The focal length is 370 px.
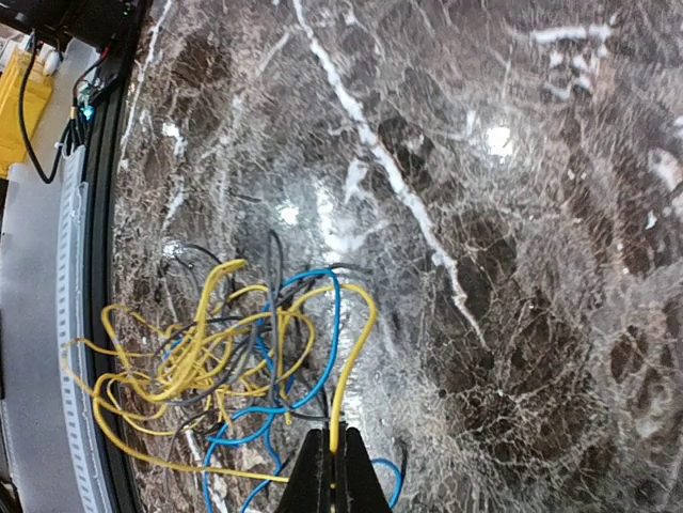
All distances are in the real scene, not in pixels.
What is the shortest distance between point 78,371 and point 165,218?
0.175 m

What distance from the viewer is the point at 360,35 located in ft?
0.543

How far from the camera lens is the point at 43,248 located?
0.336 metres

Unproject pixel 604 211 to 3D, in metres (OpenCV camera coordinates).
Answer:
(0.098, -0.017, 0.105)

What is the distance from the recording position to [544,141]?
0.389 ft

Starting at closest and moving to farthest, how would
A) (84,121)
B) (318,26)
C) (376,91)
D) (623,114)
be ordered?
1. (623,114)
2. (376,91)
3. (318,26)
4. (84,121)

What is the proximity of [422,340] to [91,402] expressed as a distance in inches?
10.86

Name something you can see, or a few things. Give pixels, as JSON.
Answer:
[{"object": "yellow cable", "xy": [353, 352]}, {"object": "blue cable", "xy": [336, 322]}]

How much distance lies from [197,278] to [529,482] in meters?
0.187

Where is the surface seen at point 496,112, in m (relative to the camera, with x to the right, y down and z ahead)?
(0.066, -0.058, 0.129)

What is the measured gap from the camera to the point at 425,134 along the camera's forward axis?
143 millimetres

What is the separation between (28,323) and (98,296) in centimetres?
22.2

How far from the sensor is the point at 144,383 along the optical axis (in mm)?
209

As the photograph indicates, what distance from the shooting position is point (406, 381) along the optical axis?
0.437 ft

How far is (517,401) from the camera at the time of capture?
0.112 meters

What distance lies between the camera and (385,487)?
129mm

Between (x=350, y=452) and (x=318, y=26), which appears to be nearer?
(x=350, y=452)

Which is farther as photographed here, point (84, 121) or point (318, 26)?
point (84, 121)
